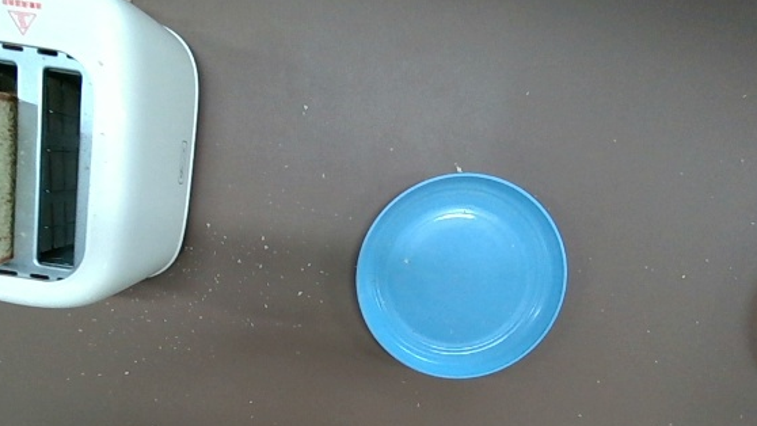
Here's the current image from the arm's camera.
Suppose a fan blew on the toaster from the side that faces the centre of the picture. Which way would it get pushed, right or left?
left

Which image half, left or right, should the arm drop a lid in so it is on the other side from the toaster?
right

